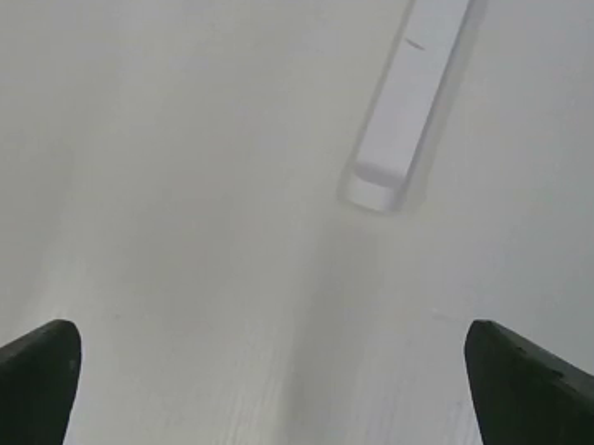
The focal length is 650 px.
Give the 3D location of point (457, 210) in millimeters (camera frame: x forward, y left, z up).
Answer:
(361, -89, 6)

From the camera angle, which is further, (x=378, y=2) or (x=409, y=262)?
(x=378, y=2)

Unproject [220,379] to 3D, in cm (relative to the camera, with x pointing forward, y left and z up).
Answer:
(34.8, 4.1, -8.5)

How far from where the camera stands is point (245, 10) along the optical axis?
1.328ft

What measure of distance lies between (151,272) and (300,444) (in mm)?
126

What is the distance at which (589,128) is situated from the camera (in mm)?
367

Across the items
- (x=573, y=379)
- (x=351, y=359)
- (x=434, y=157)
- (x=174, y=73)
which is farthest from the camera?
(x=174, y=73)

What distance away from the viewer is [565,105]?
1.219 feet

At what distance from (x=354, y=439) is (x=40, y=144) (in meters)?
0.253

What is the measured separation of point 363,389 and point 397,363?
2.3cm

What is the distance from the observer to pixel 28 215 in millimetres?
383

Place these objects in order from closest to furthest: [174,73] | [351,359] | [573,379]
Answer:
1. [573,379]
2. [351,359]
3. [174,73]

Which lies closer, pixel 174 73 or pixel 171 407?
pixel 171 407

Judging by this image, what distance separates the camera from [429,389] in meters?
0.338

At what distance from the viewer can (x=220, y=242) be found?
36.8 cm

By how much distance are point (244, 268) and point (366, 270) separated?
6.8 cm

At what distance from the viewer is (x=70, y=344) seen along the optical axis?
0.463 ft

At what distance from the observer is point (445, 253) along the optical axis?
356 mm

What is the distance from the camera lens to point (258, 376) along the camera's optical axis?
34.7cm

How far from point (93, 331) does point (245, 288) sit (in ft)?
0.294

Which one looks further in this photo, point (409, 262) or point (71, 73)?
point (71, 73)

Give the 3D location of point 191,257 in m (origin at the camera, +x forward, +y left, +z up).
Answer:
(0.367, 0.060, -0.020)

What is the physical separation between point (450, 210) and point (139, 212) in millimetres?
177
